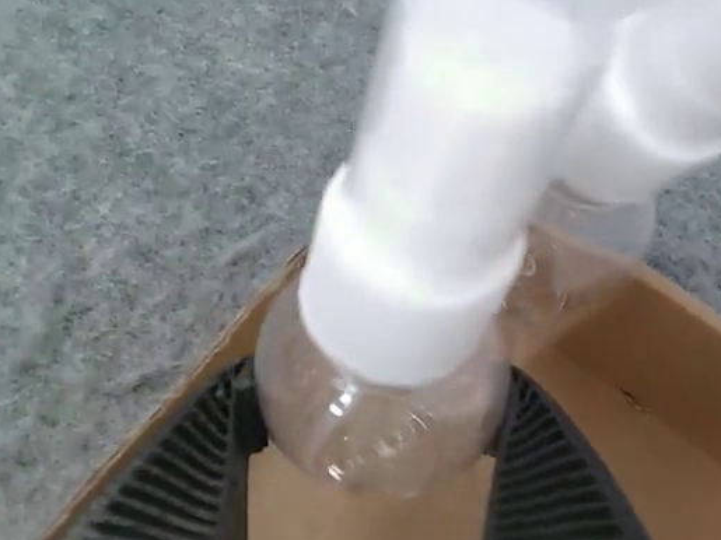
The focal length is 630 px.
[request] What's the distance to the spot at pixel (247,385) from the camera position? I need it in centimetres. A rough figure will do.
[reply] about 11 centimetres
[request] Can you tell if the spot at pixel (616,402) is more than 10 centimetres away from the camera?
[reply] yes
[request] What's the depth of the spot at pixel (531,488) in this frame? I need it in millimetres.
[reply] about 95 millimetres
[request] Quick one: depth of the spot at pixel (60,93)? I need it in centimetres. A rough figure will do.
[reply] about 27 centimetres
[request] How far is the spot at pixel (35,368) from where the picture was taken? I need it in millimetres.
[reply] about 217 millimetres
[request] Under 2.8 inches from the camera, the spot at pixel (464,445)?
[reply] no
